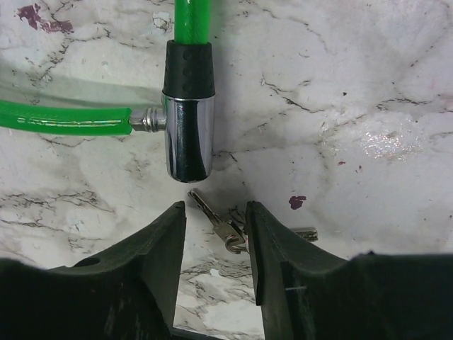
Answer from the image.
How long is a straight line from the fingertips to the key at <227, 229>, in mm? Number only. 19
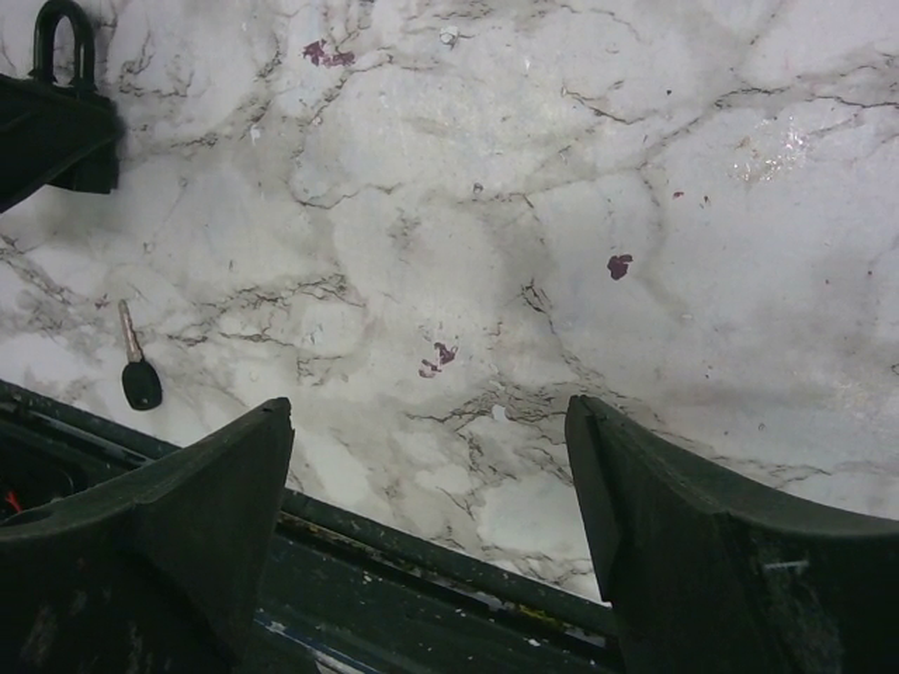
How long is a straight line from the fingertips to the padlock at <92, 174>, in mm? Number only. 248
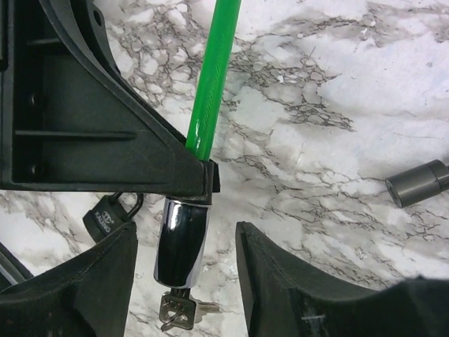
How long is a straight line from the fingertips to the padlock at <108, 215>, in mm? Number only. 262
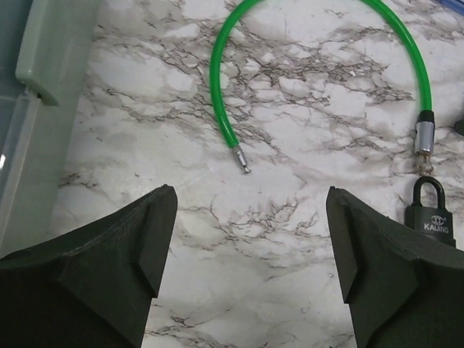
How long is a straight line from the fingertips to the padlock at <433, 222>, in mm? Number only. 296
